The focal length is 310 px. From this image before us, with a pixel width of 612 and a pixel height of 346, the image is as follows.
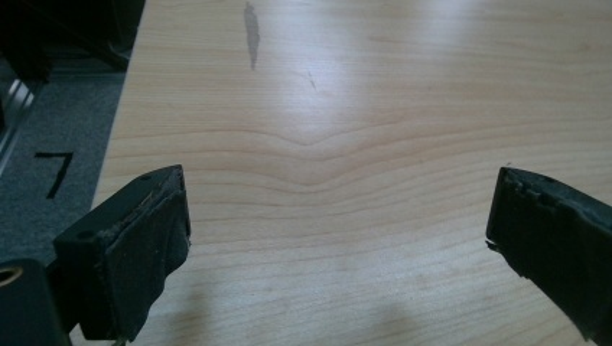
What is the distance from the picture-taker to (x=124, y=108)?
15.7cm

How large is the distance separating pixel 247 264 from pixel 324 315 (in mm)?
33

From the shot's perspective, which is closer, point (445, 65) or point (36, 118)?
point (445, 65)

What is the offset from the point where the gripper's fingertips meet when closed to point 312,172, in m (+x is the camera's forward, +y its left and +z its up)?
(0.034, 0.007, 0.008)

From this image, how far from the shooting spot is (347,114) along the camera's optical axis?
177mm

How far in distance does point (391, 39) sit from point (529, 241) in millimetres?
202

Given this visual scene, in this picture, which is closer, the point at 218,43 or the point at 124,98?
the point at 124,98

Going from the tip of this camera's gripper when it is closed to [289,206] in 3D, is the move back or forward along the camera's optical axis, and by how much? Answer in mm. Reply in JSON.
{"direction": "forward", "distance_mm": 21}

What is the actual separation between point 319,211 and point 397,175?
4.6 centimetres

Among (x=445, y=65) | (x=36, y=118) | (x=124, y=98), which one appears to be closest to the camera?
(x=124, y=98)

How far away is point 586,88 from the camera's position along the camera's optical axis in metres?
0.235

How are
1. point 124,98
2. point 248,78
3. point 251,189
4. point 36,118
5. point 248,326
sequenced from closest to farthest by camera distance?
point 248,326 → point 251,189 → point 124,98 → point 248,78 → point 36,118

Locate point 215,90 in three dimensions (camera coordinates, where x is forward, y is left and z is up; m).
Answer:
(0.174, 0.050, 0.046)

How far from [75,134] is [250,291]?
0.978 meters

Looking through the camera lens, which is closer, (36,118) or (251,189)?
(251,189)

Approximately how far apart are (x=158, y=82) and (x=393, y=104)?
13.5cm

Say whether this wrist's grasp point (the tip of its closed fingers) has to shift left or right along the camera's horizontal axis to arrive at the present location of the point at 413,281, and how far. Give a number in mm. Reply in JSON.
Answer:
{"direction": "right", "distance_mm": 32}

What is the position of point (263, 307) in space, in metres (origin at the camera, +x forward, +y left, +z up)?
(0.107, 0.015, -0.046)

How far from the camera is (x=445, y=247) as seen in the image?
132mm

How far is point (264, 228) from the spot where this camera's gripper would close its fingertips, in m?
0.033

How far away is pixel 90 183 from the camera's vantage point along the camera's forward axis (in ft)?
2.519

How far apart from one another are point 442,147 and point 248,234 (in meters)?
0.114

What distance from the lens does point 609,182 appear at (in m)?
0.172

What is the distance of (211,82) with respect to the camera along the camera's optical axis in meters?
0.178

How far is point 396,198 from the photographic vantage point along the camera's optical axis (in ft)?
0.476

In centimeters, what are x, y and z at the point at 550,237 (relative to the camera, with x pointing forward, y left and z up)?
(7.2, -5.7, -1.5)

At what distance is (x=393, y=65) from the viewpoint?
21.7cm
